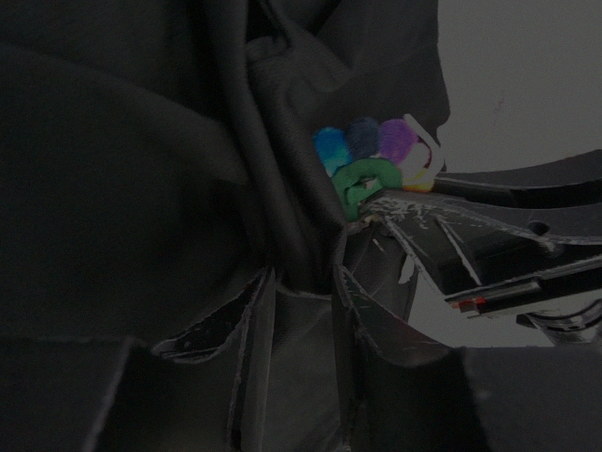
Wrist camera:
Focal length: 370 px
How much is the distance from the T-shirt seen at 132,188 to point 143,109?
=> About 2.3 cm.
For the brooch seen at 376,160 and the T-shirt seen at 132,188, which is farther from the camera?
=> The brooch.
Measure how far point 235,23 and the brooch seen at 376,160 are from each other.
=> About 8.2 cm.
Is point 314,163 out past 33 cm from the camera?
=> Nope.
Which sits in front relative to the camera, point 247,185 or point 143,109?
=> Point 143,109.
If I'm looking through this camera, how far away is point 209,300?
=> About 14.3 cm.
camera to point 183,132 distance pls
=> About 11.2 cm.
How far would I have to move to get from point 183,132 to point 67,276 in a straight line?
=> About 5.2 cm.
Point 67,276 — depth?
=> About 9.7 cm.
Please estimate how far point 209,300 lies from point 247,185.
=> About 4.7 cm.
